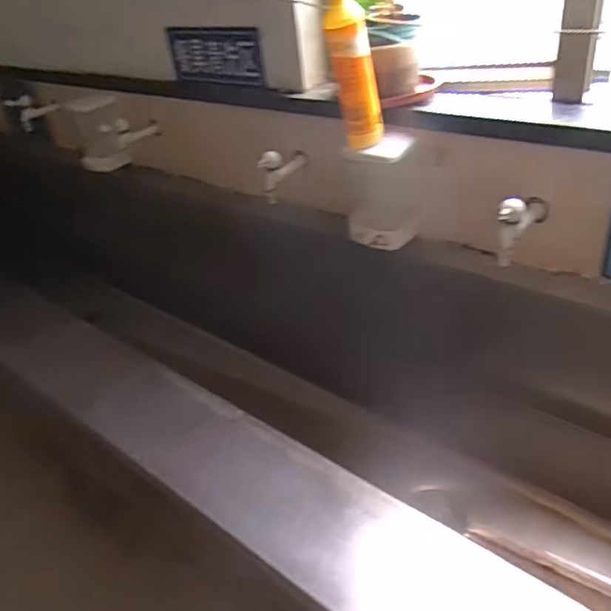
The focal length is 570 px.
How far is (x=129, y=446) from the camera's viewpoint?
1047 mm

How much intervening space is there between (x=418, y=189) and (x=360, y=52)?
266mm

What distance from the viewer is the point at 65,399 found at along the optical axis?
1305 mm

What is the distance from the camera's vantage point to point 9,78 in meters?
1.703

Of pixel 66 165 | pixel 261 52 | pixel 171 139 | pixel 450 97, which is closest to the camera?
pixel 450 97

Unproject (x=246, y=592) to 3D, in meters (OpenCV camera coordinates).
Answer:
(-0.168, 0.823, 1.638)

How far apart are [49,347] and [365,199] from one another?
808mm

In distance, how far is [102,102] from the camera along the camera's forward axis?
5.036ft

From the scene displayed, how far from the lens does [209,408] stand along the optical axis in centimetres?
111.8

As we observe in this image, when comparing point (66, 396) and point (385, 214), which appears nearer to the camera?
point (385, 214)

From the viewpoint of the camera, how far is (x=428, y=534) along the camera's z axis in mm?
862

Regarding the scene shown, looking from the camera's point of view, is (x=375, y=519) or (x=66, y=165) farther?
(x=66, y=165)

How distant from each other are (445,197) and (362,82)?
0.251m

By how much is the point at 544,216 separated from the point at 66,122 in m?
1.413

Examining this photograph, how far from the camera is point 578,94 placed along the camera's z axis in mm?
881

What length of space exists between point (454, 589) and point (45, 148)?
6.753ft

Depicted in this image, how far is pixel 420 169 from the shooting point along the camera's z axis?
101.1 cm

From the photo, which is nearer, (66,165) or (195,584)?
(195,584)

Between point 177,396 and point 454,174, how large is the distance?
2.260 ft

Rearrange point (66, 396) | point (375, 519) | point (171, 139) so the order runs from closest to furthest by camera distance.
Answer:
point (375, 519), point (66, 396), point (171, 139)

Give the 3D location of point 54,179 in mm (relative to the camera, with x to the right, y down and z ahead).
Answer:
(-983, -494, 2239)

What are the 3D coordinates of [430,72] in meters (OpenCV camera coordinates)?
(0.222, -0.414, 1.019)

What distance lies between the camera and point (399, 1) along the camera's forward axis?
1.003 metres
